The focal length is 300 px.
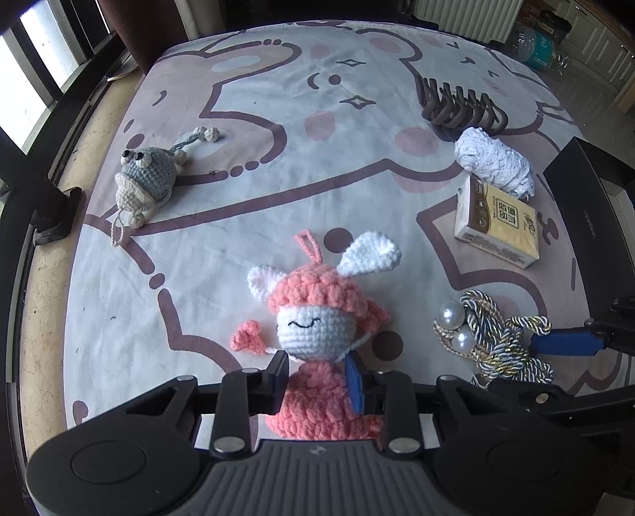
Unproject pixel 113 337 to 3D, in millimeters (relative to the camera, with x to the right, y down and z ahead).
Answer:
(-165, 38, 198)

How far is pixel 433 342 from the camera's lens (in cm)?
19.4

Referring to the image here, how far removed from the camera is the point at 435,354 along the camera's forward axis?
191mm

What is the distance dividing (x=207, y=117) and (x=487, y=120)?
0.286m

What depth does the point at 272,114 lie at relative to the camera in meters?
0.261

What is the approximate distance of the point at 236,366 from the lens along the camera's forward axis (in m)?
0.190

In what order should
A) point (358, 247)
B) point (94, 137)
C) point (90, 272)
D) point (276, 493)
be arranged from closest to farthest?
point (276, 493), point (358, 247), point (90, 272), point (94, 137)

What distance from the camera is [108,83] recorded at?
1.316ft

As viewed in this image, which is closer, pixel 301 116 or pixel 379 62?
pixel 301 116

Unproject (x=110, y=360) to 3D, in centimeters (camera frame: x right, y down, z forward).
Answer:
(-16.5, 5.6, 19.2)

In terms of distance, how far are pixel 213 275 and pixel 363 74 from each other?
0.296 meters

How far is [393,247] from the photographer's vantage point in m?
0.152

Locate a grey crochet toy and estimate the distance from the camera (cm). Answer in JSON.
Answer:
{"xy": [147, 175], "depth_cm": 19.7}

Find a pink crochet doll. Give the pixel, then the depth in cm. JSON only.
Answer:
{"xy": [314, 330], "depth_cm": 14.4}

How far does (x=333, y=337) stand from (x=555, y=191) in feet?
0.988

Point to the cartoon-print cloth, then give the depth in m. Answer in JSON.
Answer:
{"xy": [278, 159], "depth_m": 0.241}

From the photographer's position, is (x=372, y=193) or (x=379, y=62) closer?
(x=372, y=193)

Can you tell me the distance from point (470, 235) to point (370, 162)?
106 mm

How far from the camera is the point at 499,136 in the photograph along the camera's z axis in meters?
0.262

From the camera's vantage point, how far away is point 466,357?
18.1 centimetres
